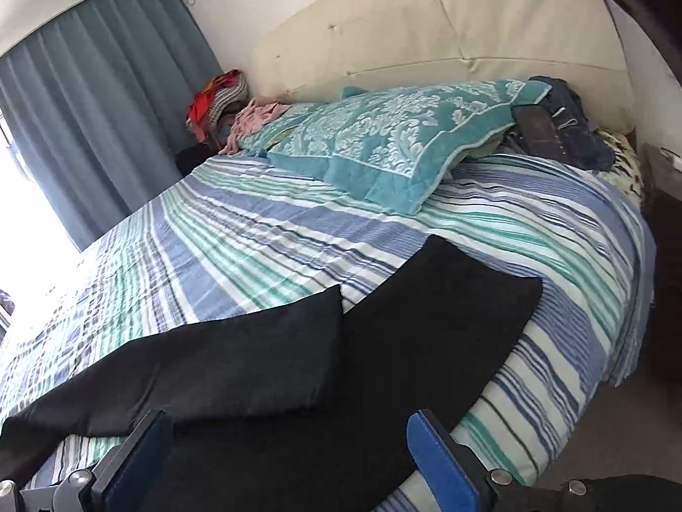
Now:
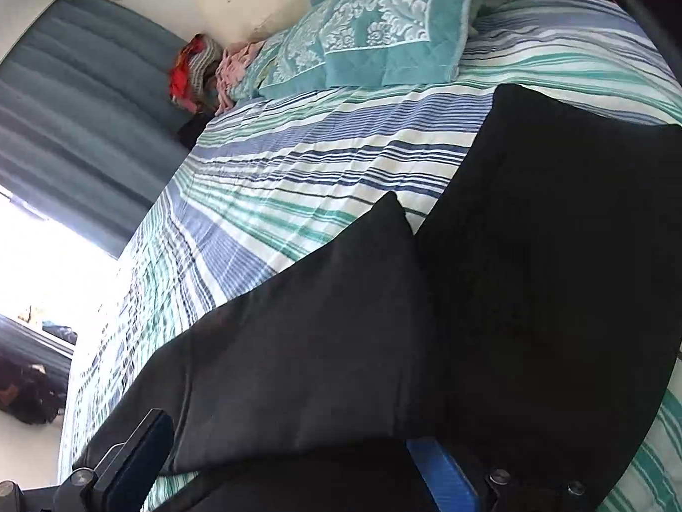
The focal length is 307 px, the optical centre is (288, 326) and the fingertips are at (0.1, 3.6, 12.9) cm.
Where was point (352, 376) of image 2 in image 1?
[288, 380]
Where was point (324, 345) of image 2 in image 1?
[271, 363]
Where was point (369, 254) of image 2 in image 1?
[313, 319]
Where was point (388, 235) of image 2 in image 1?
[328, 310]
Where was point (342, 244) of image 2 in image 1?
[298, 308]
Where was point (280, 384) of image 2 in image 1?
[237, 381]
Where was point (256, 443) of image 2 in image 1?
[219, 414]
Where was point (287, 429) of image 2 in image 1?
[240, 406]
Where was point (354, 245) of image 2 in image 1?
[306, 311]
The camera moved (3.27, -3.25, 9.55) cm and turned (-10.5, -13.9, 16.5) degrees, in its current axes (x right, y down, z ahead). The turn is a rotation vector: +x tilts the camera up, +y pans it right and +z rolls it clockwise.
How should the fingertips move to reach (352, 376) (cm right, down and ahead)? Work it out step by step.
Match in image 1: (288, 380)
Lens distortion: small
Without the rotation = (288, 380) rotated by (10.5, 13.9, -16.5) degrees = (370, 311)
Disparity in y = 311 - 376 = -65 px
Pixels from centre = 311 - 326 = -15 px
Depth = (focal length * move down - pixels from centre * move ahead) / disparity = (307 * (-3.25) - (-15) * 9.55) / (-65) = (-997.75 - (-143.25)) / (-65) = -854.5 / (-65) = 13.1 cm
Right of the camera = (x - centre x) * depth / focal length = (352 - 288) * 13.1 / 307 = 2.7 cm
Down from the camera = (y - centre y) * depth / focal length = (376 - 326) * 13.1 / 307 = 2.1 cm
From the fingertips = (right, down, depth) - fingertips = (2.7, 2.1, 13.1) - (0.1, 3.6, 12.9) = (2.6, -1.5, 0.2) cm
Between the fingers? maybe
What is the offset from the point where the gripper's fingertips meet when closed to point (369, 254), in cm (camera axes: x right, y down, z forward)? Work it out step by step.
Match in image 1: (313, 319)
Lens distortion: too large to triangulate
Depth ~ 14.6 cm
Right of the camera ~ 4.0 cm
Down from the camera ~ -3.6 cm
From the fingertips = (right, down, depth) - fingertips = (4.0, -3.6, 14.6) - (0.1, 3.6, 12.9) = (3.9, -7.2, 1.7) cm
Between the fingers? no
